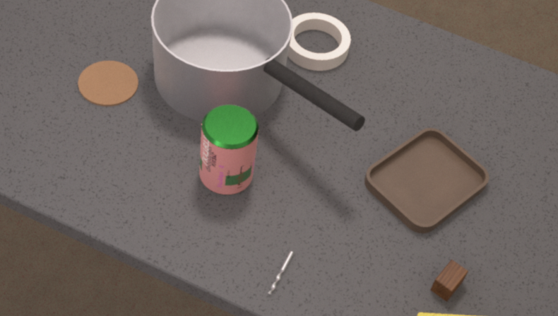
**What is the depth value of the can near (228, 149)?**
About 113 centimetres.

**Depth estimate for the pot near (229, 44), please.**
About 138 centimetres.

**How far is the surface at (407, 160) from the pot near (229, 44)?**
About 34 centimetres.

